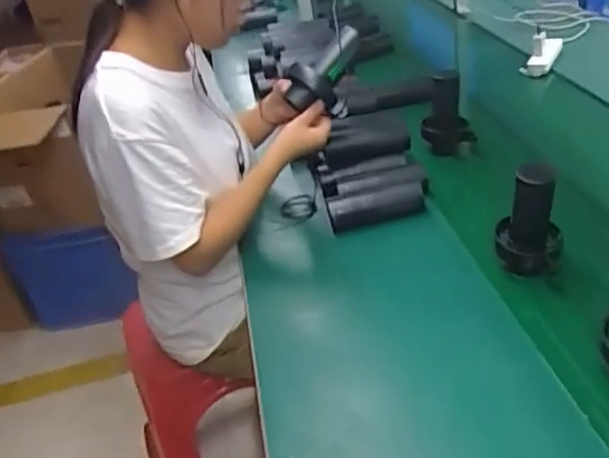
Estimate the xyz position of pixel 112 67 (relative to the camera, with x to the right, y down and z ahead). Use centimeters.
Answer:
(-27.7, -23.7, 91.5)

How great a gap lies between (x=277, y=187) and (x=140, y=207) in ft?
1.160

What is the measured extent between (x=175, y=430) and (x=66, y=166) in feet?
2.945

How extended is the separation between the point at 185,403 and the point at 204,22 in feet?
2.506

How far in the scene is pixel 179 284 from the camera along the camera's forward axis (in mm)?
1094

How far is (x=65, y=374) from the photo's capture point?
1906 millimetres

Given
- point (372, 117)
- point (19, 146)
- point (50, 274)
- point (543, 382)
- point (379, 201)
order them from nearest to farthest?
point (543, 382)
point (379, 201)
point (372, 117)
point (19, 146)
point (50, 274)

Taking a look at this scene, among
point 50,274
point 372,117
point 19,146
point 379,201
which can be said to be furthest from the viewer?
point 50,274

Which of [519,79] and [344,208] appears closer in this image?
[344,208]

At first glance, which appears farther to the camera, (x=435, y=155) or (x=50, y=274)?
(x=50, y=274)

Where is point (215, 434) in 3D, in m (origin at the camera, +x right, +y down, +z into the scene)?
(-0.240, 0.568, 1.730)

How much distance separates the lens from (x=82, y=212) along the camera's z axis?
189.4cm

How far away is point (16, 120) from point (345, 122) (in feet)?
3.685

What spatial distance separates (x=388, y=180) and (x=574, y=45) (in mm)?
1011

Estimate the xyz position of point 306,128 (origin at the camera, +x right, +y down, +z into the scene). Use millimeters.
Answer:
(4, -167, 1003)

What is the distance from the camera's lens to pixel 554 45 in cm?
159.4

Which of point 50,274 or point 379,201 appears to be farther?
point 50,274

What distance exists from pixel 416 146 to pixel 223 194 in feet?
1.464

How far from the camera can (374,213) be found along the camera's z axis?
1.007m

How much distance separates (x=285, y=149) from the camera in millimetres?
1016

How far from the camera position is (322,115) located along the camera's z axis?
3.301 ft

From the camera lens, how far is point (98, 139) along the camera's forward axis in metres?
0.895

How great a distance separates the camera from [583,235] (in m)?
0.966
